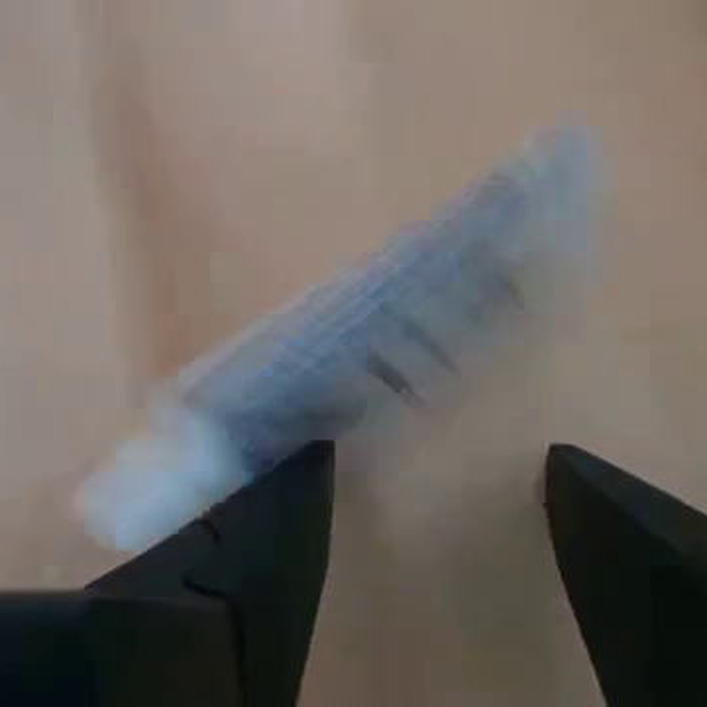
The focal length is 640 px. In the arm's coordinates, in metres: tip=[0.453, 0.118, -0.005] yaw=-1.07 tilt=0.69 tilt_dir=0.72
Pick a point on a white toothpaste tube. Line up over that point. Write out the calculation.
White toothpaste tube: pixel (360, 344)
Going straight down, the gripper lands at: (455, 467)
Offset right in the image ≈ -0.017 m
Offset up in the image ≈ 0.024 m
Image right, in the arm's axes = (cos(yaw), sin(yaw)) = (cos(-1.07), sin(-1.07)) = (0.480, -0.877)
Image up, in the arm's axes = (-sin(yaw), cos(yaw)) = (0.877, 0.480)
Move = offset right * image right + offset up * image up = -0.017 * (0.480, -0.877) + 0.024 * (0.877, 0.480) = (0.013, 0.026) m
New position = tip + move = (0.453, 0.118) + (0.013, 0.026) = (0.466, 0.144) m
Distance to move = sqrt(0.013^2 + 0.026^2) = 0.029 m
Lined up before moving (within 0.02 m)? 0.029 >= 0.02, so no
